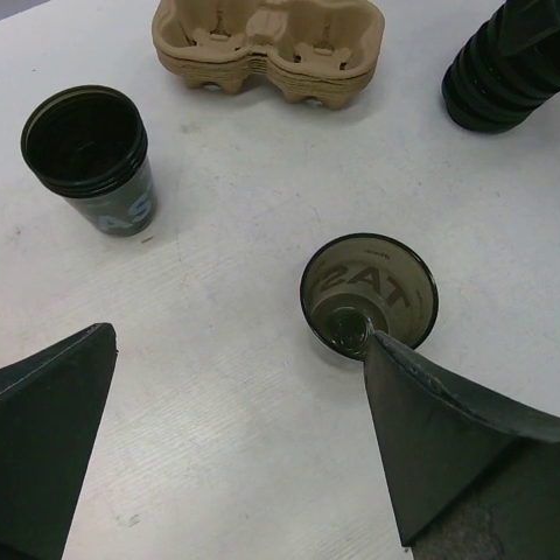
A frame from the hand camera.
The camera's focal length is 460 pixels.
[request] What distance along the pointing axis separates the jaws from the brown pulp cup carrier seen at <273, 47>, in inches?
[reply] ~14.0 inches
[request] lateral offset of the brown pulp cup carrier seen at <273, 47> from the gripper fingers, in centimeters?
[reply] 1.8 centimeters to the right
